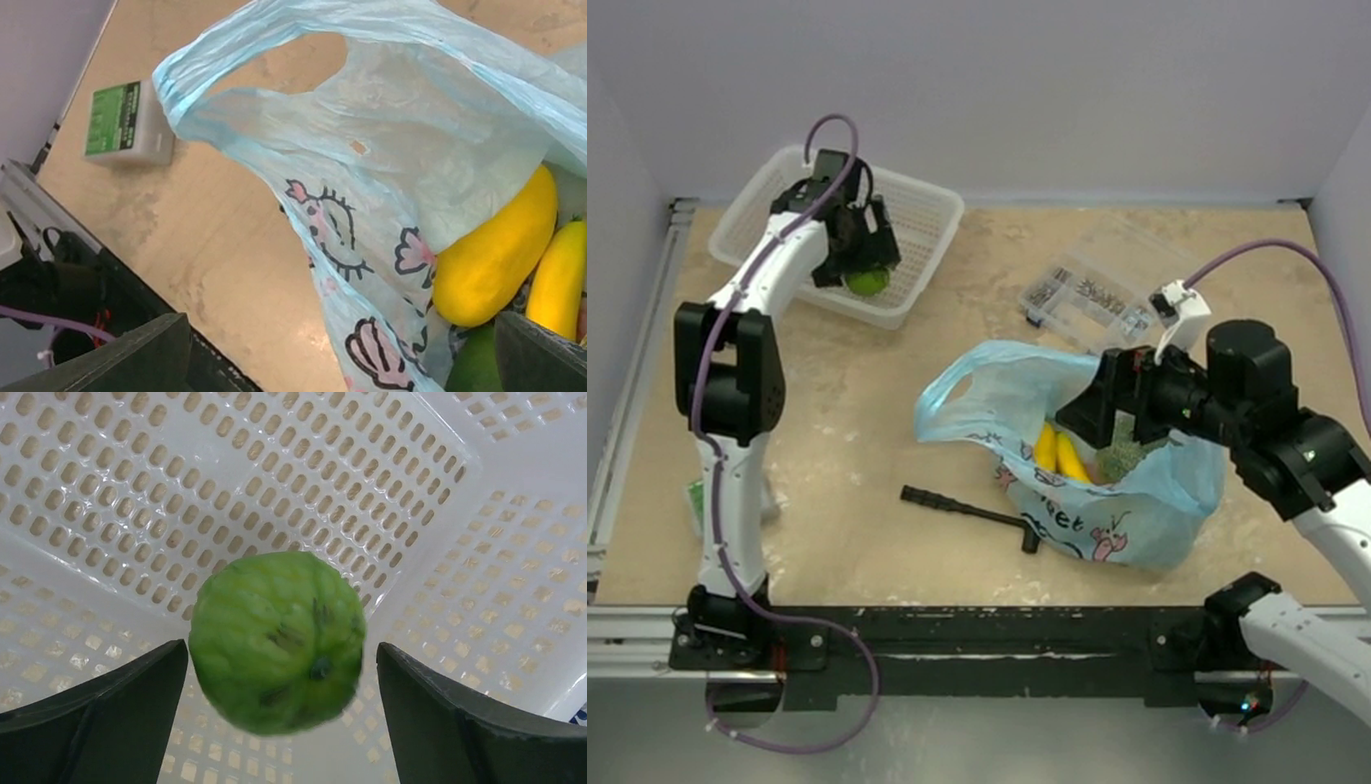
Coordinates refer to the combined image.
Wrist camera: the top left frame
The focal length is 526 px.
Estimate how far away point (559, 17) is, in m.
0.384
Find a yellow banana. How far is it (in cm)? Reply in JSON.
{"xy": [562, 280], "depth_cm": 32.4}
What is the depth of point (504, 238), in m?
0.323
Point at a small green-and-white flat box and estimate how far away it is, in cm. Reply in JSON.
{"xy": [122, 121], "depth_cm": 55.2}
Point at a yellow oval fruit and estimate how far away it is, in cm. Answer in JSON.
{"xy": [496, 254], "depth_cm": 32.4}
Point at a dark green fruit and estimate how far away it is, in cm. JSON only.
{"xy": [482, 378], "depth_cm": 32.3}
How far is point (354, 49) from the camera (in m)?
0.272
